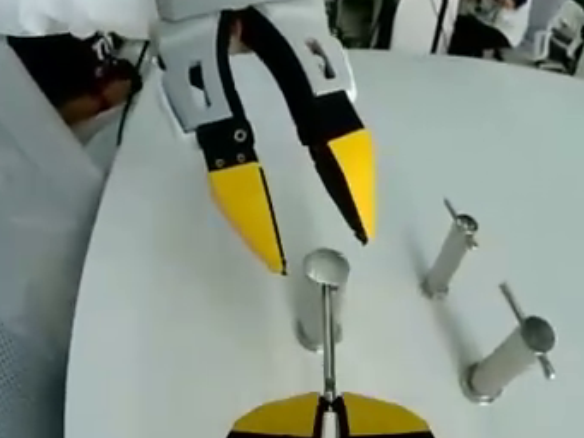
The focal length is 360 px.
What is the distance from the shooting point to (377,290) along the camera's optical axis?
0.221 m

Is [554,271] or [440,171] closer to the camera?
[554,271]

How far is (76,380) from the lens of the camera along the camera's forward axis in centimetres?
17.1

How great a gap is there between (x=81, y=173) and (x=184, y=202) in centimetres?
10.6

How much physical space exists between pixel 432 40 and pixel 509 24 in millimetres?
517

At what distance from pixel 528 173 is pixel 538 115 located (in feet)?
0.606

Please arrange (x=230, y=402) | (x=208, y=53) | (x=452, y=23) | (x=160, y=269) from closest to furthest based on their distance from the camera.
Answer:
(x=208, y=53) → (x=230, y=402) → (x=160, y=269) → (x=452, y=23)

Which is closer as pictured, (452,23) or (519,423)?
(519,423)

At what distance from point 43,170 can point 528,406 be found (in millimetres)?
382

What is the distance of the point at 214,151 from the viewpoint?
143 millimetres

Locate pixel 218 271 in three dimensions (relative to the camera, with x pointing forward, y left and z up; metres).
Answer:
(0.231, 0.048, -0.034)

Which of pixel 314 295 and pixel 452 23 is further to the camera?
pixel 452 23

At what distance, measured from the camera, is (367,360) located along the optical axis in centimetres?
18.7

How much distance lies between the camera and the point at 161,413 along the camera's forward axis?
163 millimetres

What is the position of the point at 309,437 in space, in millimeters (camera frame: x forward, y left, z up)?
(80, -4, -55)

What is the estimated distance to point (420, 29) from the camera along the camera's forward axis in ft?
5.828

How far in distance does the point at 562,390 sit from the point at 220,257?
0.796 ft

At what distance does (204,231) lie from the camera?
0.839 feet

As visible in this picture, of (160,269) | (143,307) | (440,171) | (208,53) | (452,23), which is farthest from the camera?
(452,23)

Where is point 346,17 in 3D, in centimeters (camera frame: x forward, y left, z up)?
(226.6, -36.7, 142.4)

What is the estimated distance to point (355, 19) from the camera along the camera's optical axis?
225.9 centimetres

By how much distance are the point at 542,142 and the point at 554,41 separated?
118.04 inches

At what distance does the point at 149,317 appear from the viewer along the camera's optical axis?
0.205 meters
